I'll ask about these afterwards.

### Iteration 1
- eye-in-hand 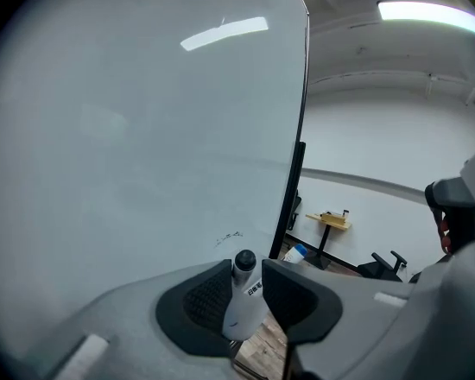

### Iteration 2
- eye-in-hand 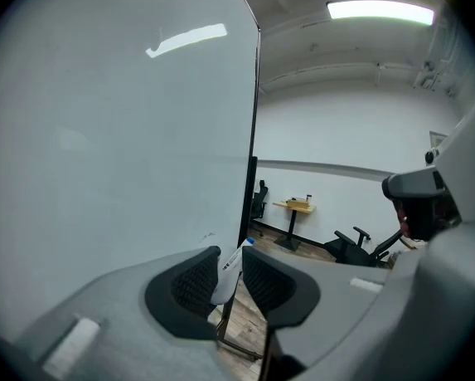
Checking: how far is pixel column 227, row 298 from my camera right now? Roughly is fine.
Pixel column 227, row 298 sits about 0.2 m away.
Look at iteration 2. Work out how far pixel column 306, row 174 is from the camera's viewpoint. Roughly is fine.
I'd say 2.2 m.
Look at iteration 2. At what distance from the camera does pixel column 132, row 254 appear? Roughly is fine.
0.1 m from the camera.
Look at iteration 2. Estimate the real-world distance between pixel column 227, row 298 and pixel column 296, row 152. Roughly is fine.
2.6 m
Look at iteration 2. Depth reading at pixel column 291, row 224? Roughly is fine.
2.3 m from the camera.
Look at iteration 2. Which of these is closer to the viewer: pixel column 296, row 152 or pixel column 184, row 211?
Pixel column 184, row 211 is the nearer one.
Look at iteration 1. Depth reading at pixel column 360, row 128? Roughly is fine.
Around 1.5 m.
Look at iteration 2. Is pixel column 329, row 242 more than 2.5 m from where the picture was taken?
nope
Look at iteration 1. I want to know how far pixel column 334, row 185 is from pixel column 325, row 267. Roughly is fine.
Straight line: 1.4 m.
